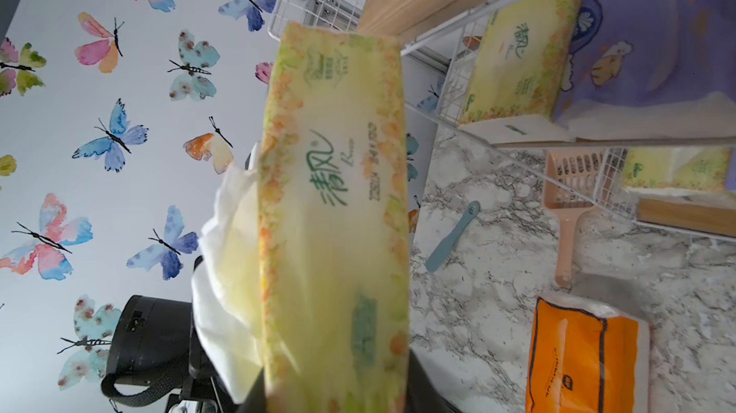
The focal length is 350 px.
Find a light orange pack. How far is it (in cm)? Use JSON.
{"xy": [586, 376], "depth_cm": 36.5}
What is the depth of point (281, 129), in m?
0.088
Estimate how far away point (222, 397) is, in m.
0.262
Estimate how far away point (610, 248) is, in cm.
44.9
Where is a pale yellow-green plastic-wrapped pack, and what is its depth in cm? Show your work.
Position in the image: (334, 218)
Endpoints: (259, 247), (408, 244)
Apparent span = √((408 − 259)² + (247 − 244)²) = 149 px
Real span ≈ 3.4 cm
Depth = focal length × real span / apparent span = 350 × 3.4 / 149 = 8.0 cm
